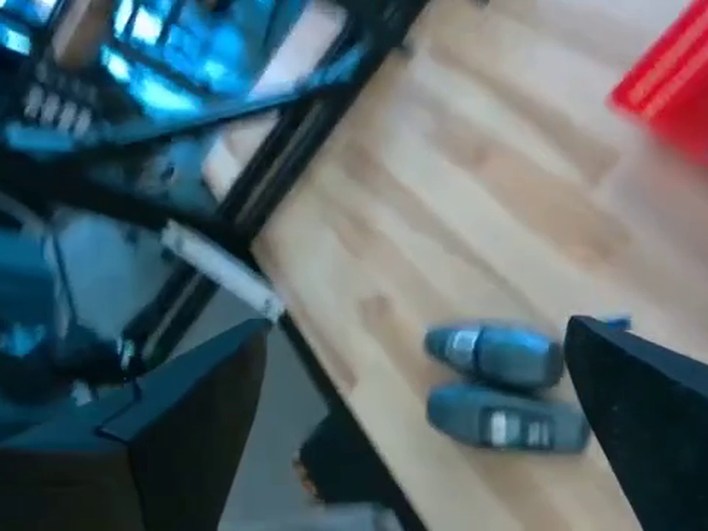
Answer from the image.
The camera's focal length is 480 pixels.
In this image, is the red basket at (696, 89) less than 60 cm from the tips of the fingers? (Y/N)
Y
